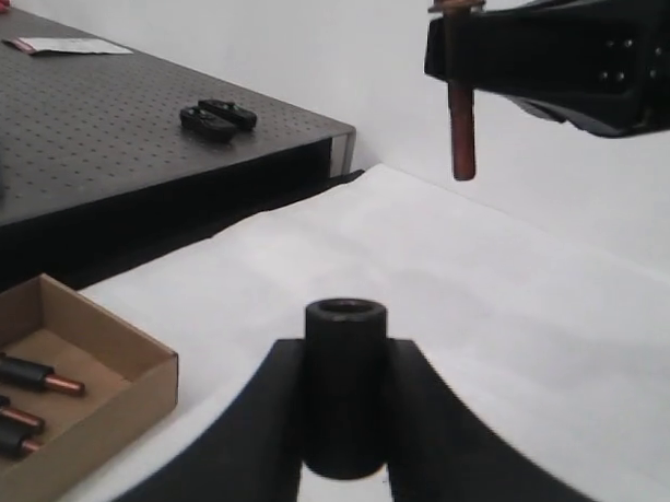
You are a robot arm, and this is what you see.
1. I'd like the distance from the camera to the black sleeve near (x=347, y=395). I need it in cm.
It's 10.8 cm away.
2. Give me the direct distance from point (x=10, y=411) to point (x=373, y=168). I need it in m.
It's about 0.620 m.
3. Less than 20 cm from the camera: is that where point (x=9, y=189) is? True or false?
False.
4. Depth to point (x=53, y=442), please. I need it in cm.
It's about 29.6 cm away.
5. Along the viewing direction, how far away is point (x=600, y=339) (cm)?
It's 54.6 cm away.
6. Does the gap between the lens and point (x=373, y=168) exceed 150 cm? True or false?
False.
